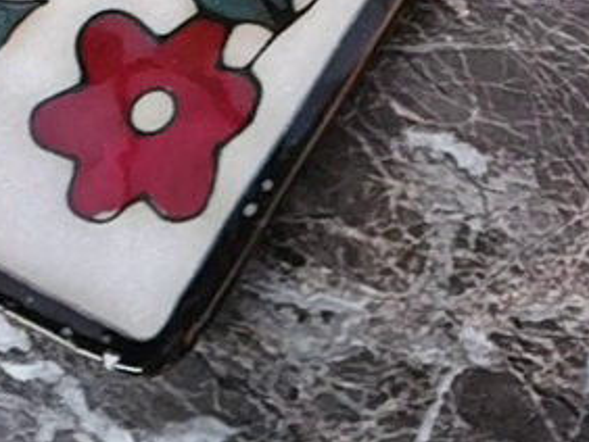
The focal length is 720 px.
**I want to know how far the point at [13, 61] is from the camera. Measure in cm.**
Roughly 12 cm

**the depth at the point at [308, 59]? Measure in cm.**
Roughly 11 cm

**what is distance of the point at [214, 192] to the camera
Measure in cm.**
Roughly 11 cm

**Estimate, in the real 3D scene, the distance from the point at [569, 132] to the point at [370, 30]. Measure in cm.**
Roughly 4 cm

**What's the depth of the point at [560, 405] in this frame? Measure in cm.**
Roughly 12 cm

